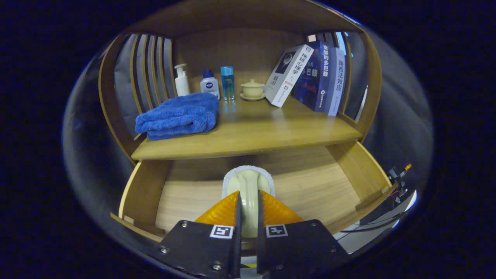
(1) Please report the distance between the lens and the folded blue towel at pixel [178, 116]. No need to be exact.
Solution: about 200 millimeters
(2) Jaw opening for the lidded cream cup at pixel [253, 90]? No need to be exact.
Solution: about 70 millimeters
